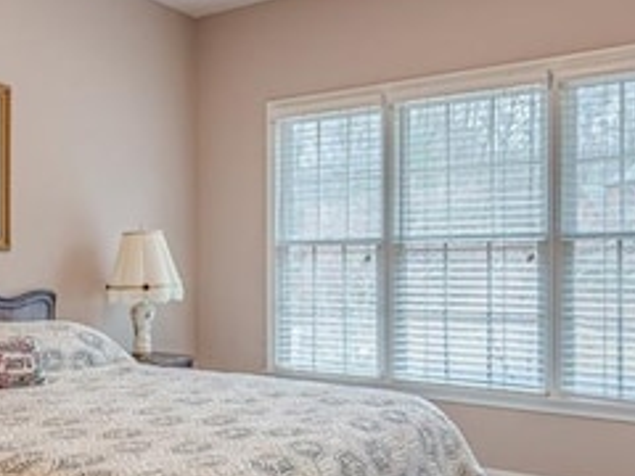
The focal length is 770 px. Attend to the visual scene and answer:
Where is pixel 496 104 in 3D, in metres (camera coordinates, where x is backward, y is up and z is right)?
(-4.30, 0.71, 0.94)

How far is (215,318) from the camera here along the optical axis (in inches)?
205

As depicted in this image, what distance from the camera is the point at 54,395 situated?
2.86 meters

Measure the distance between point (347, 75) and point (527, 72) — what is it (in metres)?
1.08

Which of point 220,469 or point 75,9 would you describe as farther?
point 75,9

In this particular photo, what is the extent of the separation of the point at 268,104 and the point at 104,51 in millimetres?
1083

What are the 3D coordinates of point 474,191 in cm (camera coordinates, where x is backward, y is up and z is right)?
(-436, 24, 85)

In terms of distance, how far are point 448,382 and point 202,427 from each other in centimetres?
234

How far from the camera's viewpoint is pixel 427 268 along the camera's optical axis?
4.50 metres

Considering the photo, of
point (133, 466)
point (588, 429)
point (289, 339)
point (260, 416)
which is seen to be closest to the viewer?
point (133, 466)

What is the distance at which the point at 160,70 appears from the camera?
5.04m

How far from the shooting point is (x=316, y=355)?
15.9 ft

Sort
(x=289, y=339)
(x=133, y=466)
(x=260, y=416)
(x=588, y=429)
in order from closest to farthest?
(x=133, y=466) → (x=260, y=416) → (x=588, y=429) → (x=289, y=339)

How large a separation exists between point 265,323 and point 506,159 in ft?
5.99

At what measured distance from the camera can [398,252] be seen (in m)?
4.59

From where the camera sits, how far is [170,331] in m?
5.08

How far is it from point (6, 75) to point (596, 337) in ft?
11.0

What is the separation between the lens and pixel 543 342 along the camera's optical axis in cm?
412

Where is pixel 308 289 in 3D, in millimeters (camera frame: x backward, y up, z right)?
(-4906, -341, -77)

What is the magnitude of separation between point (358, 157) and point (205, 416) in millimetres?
2560

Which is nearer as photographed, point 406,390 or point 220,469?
point 220,469

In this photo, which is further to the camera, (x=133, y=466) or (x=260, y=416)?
(x=260, y=416)

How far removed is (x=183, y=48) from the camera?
5.27m
